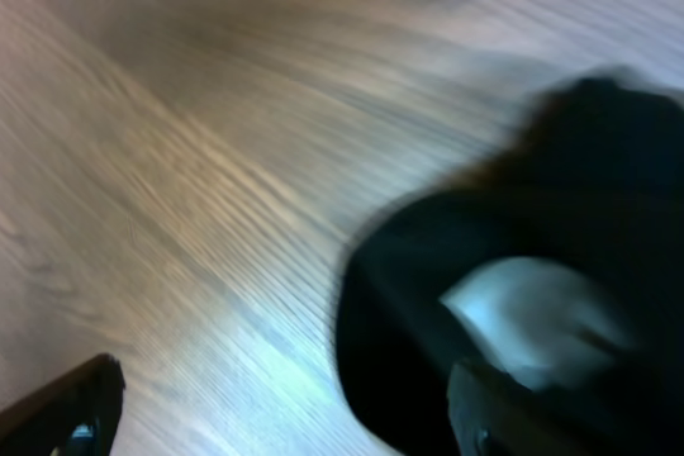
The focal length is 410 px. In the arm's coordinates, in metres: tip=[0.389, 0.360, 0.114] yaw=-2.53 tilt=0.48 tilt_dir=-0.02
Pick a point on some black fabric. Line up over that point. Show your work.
Black fabric: at (583, 204)
Where the gripper would land: (377, 266)
Error right in the image ≈ 0.082 m
Error up in the image ≈ 0.033 m
Image right, in the arm's axes = (cos(yaw), sin(yaw)) = (cos(-2.53), sin(-2.53)) = (-0.819, -0.574)
Image up, in the arm's axes = (-sin(yaw), cos(yaw)) = (0.574, -0.819)
Move = error right × image right + error up × image up = 0.082 × (-0.819, -0.574) + 0.033 × (0.574, -0.819) = (-0.048, -0.074) m
Goal = tip + move = (0.389, 0.360) + (-0.048, -0.074) = (0.341, 0.286) m
Distance to move = √((-0.048)² + (-0.074)²) = 0.088 m
Lined up before moving (within 0.02 m)? 0.088 ≥ 0.02, so no
